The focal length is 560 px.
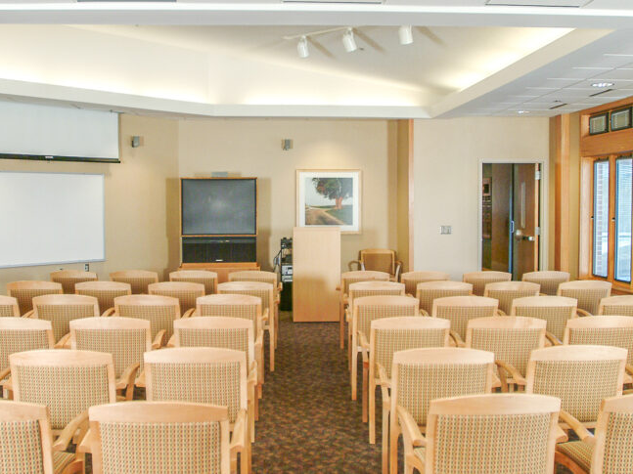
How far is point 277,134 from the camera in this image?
1083 centimetres

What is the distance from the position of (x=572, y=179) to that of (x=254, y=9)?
284 inches

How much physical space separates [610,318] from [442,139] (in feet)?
21.5

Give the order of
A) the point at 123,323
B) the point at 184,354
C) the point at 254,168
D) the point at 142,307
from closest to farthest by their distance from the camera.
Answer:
the point at 184,354 < the point at 123,323 < the point at 142,307 < the point at 254,168

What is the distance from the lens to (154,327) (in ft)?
16.8

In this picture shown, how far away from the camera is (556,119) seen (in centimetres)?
986

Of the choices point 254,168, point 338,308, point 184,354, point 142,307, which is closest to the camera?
point 184,354

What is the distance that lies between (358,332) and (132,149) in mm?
6675

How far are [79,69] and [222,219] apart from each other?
3.37 meters

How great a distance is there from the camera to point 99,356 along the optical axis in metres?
2.98

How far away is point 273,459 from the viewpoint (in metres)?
3.88

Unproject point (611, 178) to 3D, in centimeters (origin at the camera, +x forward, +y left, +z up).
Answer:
(892, -470, 93)

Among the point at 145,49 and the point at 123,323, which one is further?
the point at 145,49

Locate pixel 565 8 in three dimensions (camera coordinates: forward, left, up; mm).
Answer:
(4541, -2015, 1856)

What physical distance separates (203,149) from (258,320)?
634cm

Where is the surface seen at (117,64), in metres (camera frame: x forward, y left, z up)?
(9.27, 3.30, 2.87)

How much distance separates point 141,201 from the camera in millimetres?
10140

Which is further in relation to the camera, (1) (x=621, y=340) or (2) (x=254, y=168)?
(2) (x=254, y=168)

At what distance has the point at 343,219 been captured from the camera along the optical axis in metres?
11.0

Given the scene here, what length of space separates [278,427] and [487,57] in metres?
5.63

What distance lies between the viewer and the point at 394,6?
4.56 m

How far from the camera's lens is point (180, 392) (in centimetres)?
307

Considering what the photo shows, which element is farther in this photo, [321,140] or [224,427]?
[321,140]
